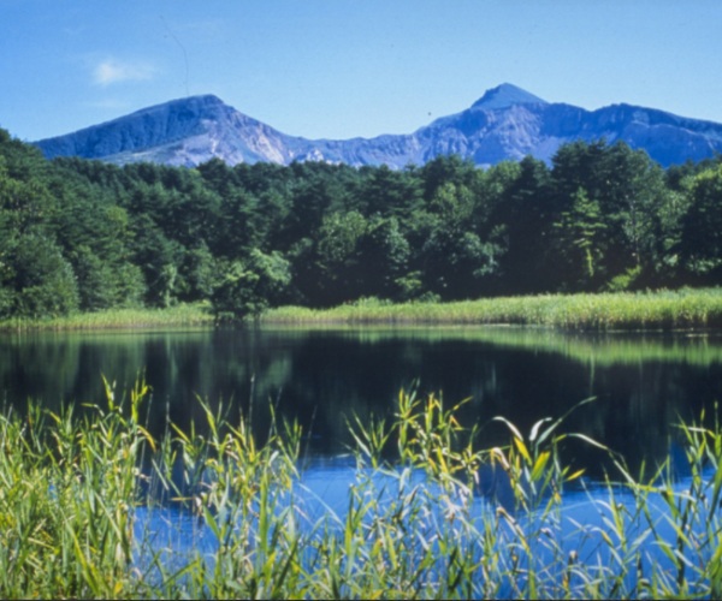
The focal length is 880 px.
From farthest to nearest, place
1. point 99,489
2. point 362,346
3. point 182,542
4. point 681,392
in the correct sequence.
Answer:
point 362,346, point 681,392, point 182,542, point 99,489

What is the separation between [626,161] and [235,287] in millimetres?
24327

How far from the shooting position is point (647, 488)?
3504 millimetres

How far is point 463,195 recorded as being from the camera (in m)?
61.6

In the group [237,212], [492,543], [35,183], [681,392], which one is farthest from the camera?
[237,212]

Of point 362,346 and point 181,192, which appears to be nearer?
point 362,346

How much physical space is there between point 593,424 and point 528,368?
715cm

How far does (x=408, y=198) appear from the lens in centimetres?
6381

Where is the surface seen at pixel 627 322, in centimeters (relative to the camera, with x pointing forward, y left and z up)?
(3045, -923, -77)

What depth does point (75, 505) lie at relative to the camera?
13.9ft

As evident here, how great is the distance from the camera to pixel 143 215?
6234cm

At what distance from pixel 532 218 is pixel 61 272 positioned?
2868 centimetres

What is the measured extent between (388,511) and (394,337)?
91.0ft

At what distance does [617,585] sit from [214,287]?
49194 mm

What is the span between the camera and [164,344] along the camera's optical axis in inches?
1178

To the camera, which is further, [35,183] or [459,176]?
[459,176]

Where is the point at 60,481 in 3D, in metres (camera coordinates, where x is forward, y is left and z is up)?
(5.26, 1.80, -1.08)

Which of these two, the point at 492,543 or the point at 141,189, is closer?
the point at 492,543

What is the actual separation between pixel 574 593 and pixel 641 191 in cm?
4998

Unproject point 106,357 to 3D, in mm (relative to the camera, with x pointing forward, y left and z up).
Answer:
(23188, 6714, -1508)

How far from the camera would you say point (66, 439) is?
554 centimetres

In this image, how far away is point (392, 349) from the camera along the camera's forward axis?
82.8ft

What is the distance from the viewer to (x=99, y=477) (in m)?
4.68
